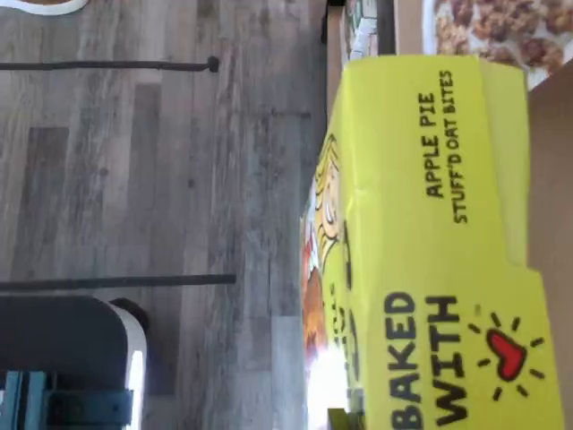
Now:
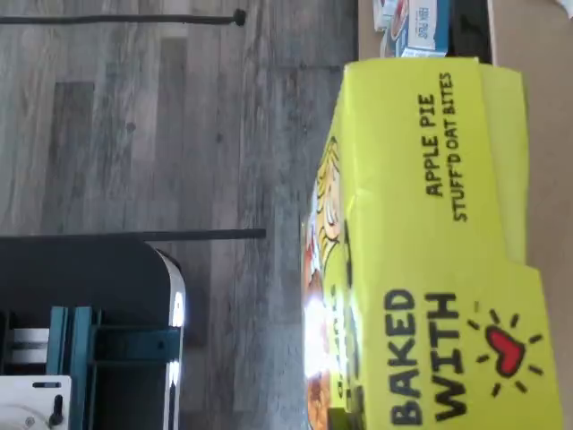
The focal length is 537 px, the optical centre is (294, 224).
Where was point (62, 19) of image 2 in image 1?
[38, 64]
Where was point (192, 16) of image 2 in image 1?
[166, 63]
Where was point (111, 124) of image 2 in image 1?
[84, 169]
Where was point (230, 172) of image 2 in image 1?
[201, 217]
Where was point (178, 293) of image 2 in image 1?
[137, 351]
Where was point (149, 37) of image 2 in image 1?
[123, 82]
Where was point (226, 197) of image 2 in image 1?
[196, 242]
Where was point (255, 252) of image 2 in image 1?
[225, 298]
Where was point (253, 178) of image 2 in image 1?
[224, 223]
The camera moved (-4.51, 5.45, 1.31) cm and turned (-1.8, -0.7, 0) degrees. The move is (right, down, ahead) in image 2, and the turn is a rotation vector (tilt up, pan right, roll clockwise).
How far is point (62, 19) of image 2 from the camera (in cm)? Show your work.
Match in image 1: (38, 64)
Lens distortion: small
With the camera's turn undone = (38, 64) rotated by (1.8, 0.7, 0) degrees = (44, 46)
Disparity in y = 46 − 19 = 27 px
Pixels from centre = 46 − 224 = -178 px
Depth = (focal length × move down − pixels from centre × move ahead) ÷ disparity = (537 × 5.45 − (-178) × 1.31) ÷ 27 = (2926.65 − (-233.18)) ÷ 27 = 3159.83 ÷ 27 = 117.0 cm
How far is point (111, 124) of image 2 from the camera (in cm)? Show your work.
Match in image 1: (84, 169)
Lens distortion: small
With the camera's turn undone = (84, 169) rotated by (1.8, 0.7, 0) degrees = (91, 152)
Disparity in y = 152 − 124 = 28 px
Pixels from centre = 152 − 224 = -72 px
Depth = (focal length × move down − pixels from centre × move ahead) ÷ disparity = (537 × 5.45 − (-72) × 1.31) ÷ 28 = (2926.65 − (-94.32)) ÷ 28 = 3020.97 ÷ 28 = 107.9 cm
